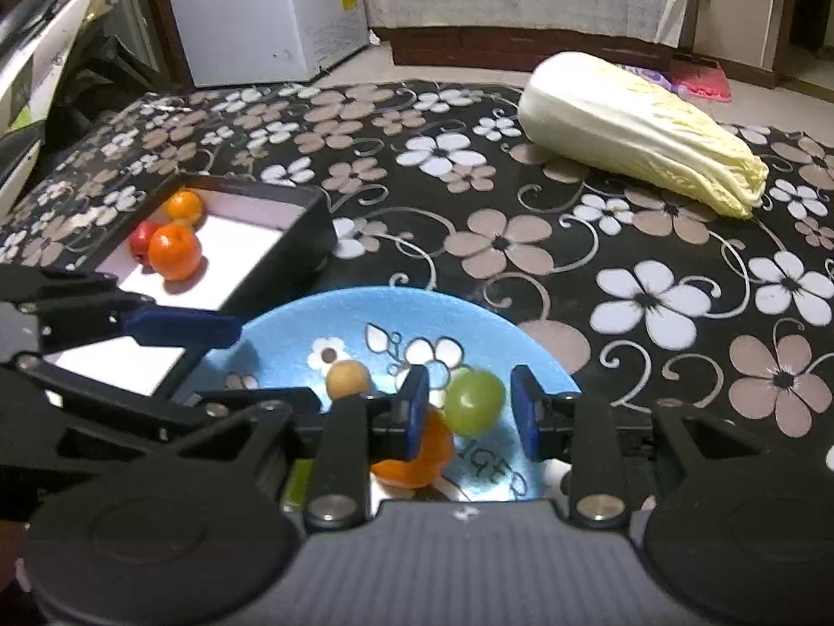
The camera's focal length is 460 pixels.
Q: Would the green tomato at (476, 395) make it through a 4 centimeters-wide passage? (Y/N)
A: Y
Q: How much distance separates the camera from the green tomato at (476, 395) (centimeters)? Use a full sentence.
A: From where the picture was taken, the green tomato at (476, 395) is about 14.0 centimeters away.
Q: Depth of the orange at (176, 248) from the viewer (centimeters)? Use a full sentence.
A: Measured from the camera, the orange at (176, 248) is 27.0 centimeters away.
Q: Estimate, in the real 3D scene, the distance from the green tomato at (476, 395) to the orange at (176, 248). Give it in centimeters. Use a full sentence.
A: The straight-line distance between the green tomato at (476, 395) and the orange at (176, 248) is 24.8 centimeters.
